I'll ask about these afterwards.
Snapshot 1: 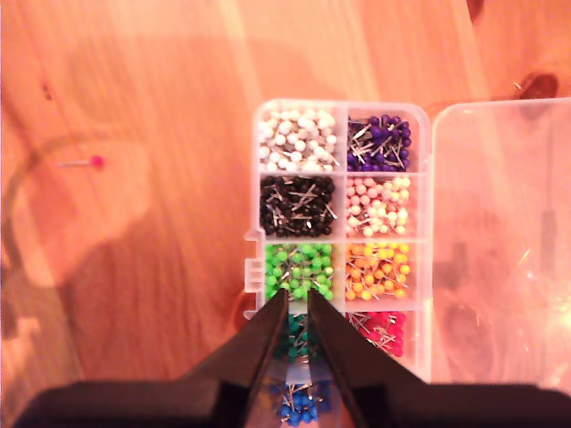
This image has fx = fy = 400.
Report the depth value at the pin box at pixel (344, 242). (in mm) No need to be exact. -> Around 153 mm.
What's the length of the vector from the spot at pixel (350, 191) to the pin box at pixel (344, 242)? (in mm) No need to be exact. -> 21 mm
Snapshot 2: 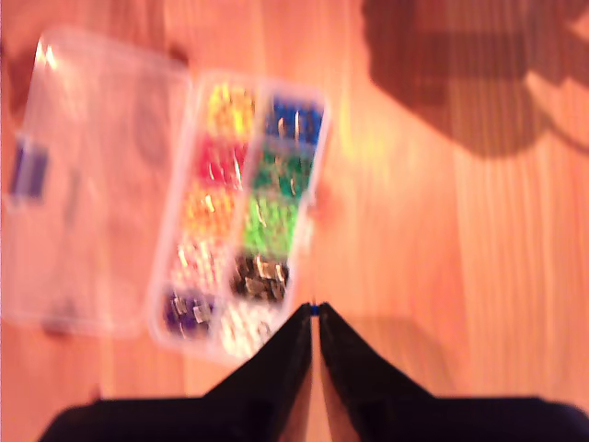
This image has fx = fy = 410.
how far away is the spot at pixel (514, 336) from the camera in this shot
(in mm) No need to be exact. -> The spot at pixel (514, 336) sits about 191 mm away.
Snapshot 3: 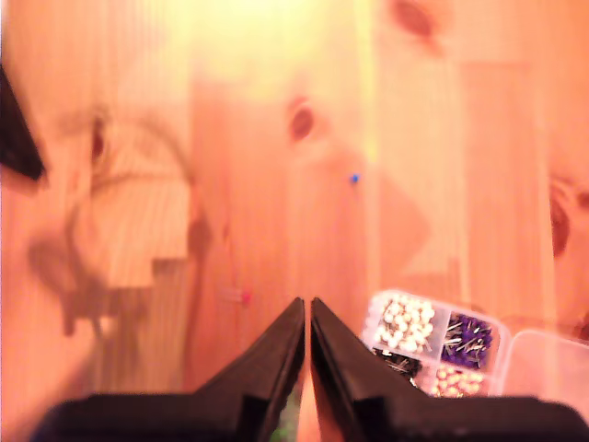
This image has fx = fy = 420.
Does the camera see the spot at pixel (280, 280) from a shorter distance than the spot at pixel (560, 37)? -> yes
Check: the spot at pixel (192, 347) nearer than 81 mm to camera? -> no
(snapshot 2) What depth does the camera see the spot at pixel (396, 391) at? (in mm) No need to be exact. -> The depth is 80 mm.
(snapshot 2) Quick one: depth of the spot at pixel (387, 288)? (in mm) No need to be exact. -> The depth is 200 mm.
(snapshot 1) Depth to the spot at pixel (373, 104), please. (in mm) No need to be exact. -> The camera is 151 mm from the spot at pixel (373, 104).
